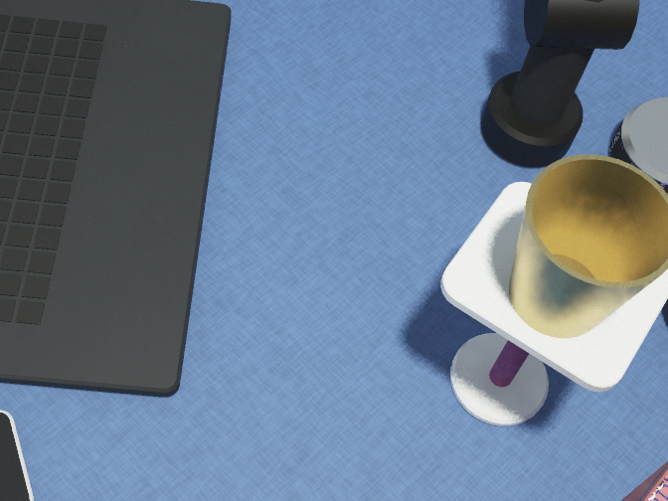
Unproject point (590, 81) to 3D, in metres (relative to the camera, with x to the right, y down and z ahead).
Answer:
(0.209, -0.138, 0.823)

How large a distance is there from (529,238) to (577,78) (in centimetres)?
26.8

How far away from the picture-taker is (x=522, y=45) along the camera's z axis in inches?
32.92

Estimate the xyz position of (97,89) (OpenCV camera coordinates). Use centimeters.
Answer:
(-17.9, -12.1, 75.5)

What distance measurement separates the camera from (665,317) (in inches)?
28.23

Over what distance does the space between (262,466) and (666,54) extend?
0.490m

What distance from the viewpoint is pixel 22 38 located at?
0.772 meters

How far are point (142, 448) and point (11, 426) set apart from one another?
0.270 ft

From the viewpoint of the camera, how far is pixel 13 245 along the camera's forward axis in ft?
2.231

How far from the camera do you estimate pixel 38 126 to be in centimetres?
73.2

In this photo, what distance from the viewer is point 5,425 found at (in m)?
0.621

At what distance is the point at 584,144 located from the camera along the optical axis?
789 millimetres

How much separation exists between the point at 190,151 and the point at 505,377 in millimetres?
278

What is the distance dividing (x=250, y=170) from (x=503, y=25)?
0.261 meters

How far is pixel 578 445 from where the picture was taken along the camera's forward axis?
0.661 metres

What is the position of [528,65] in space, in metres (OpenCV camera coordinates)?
(0.137, -0.131, 0.714)

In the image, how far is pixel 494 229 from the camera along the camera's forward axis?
56.8 centimetres

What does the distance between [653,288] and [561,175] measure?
0.101m
